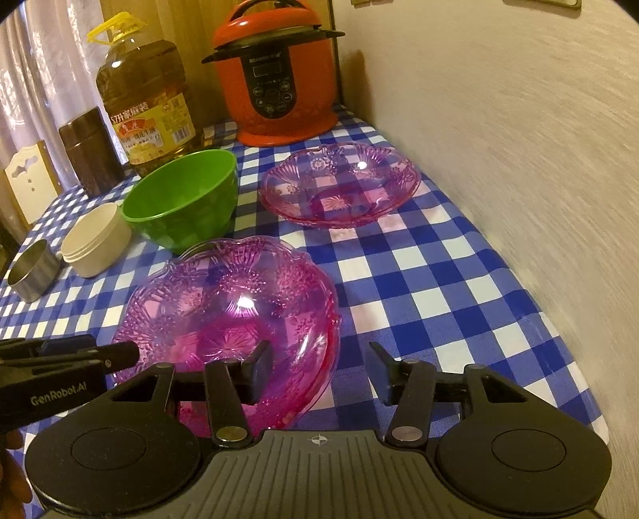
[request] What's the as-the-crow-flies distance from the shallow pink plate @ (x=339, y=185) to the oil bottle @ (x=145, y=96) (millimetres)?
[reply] 379
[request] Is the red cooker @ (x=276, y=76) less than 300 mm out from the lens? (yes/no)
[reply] No
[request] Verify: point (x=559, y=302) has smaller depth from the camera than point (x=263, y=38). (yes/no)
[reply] Yes
